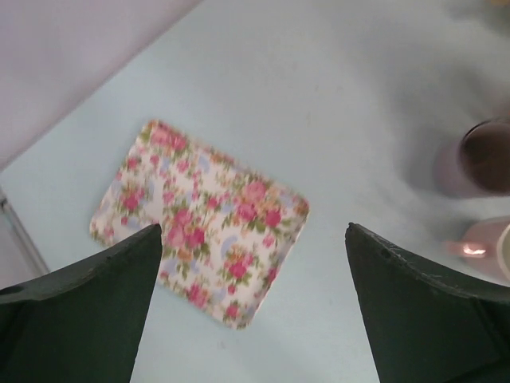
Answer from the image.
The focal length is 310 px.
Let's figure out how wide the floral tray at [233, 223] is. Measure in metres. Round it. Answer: 0.30 m
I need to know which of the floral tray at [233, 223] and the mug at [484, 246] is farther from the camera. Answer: the floral tray
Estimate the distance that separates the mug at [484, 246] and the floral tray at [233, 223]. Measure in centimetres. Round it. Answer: 31 cm
